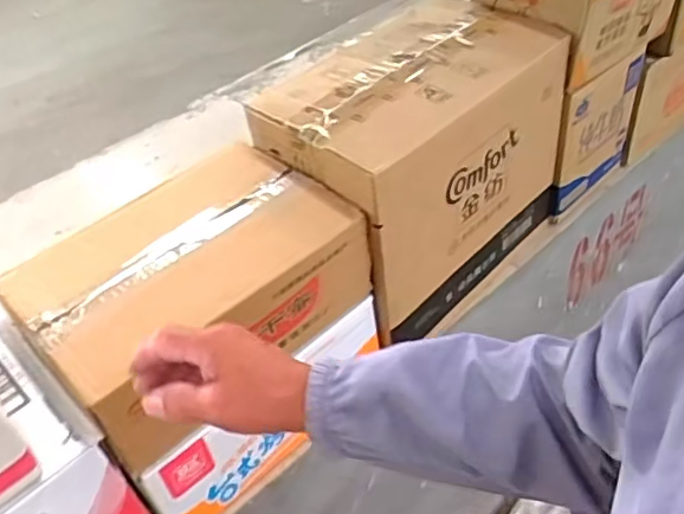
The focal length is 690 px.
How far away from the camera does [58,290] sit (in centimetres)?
74.7

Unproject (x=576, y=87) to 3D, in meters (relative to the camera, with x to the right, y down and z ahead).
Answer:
(0.319, -0.231, 0.909)

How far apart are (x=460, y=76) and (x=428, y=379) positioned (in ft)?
1.420

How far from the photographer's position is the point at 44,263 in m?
0.744

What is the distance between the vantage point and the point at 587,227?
1.148 metres

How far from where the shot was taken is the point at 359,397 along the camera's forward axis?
19.62 inches

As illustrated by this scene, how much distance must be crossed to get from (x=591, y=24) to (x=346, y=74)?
31.9 cm

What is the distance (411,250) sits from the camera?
0.815 m

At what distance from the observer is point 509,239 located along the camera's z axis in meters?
0.994

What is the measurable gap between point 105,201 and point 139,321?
2.266 feet

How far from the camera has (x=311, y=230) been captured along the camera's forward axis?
0.725 metres

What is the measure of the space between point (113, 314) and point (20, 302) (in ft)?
0.460

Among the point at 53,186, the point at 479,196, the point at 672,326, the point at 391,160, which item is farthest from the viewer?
the point at 53,186

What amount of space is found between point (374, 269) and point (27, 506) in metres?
0.406

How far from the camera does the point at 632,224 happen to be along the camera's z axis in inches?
50.25

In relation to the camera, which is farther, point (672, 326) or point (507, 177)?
point (507, 177)

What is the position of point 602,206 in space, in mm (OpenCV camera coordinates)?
(451, -87, 1162)

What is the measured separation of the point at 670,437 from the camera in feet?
1.013

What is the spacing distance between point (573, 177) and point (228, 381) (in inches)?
28.74

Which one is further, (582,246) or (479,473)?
(582,246)

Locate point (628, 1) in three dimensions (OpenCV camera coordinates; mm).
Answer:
(380, -337, 877)

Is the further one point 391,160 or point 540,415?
point 391,160

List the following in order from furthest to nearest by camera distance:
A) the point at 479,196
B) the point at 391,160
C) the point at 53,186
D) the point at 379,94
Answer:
1. the point at 53,186
2. the point at 479,196
3. the point at 379,94
4. the point at 391,160
